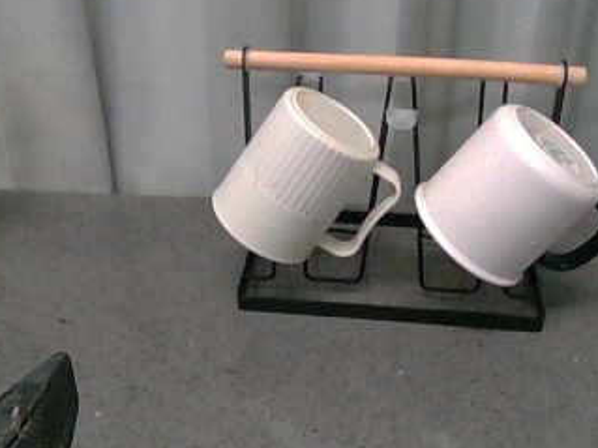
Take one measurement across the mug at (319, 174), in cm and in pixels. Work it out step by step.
Real size: about 11.4 cm
Edge pixels: (262, 256), (359, 120)
Size in the image = sqrt((359 - 262)^2 + (256 - 120)^2) = 167 px
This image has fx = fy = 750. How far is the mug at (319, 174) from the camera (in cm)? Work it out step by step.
Depth = focal length * real size / size in the image = 750 * 11.4 / 167 = 51.2 cm
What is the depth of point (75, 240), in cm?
63.7
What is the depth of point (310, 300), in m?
0.557
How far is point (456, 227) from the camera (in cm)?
47.7
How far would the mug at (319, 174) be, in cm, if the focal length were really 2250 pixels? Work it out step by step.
Depth = focal length * real size / size in the image = 2250 * 11.4 / 167 = 153.6 cm
